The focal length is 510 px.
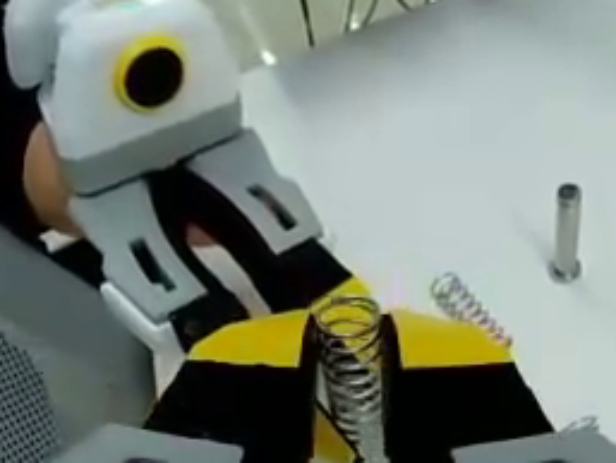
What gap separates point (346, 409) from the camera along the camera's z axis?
0.129 meters

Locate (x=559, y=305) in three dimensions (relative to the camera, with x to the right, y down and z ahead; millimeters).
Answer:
(121, 43, 228)

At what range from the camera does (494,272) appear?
256mm

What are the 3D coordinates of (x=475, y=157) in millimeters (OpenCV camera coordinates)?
(111, -46, 322)

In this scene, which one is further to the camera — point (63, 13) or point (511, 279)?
point (511, 279)

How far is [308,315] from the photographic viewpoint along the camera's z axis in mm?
122

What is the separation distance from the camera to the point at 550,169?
290mm

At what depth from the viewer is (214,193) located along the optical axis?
0.625 ft

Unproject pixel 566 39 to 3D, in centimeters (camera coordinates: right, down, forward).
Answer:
(23.0, -15.8, 38.1)

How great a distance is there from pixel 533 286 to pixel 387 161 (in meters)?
0.145

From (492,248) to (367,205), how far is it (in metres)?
0.089

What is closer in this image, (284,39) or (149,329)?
(149,329)

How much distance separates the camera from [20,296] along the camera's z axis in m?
0.251

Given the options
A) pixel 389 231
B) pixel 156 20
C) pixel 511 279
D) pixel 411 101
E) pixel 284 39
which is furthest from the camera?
pixel 284 39

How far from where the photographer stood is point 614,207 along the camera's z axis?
0.252 metres

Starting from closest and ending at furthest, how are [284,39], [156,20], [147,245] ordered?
[156,20] → [147,245] → [284,39]

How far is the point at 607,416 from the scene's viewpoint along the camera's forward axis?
181 millimetres

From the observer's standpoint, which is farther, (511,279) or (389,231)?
(389,231)

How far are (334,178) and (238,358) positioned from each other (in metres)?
0.267

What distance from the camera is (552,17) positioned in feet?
1.362

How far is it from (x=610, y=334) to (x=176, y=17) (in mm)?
229

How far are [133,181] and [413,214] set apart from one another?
17.6cm

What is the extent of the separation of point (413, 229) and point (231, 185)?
140mm
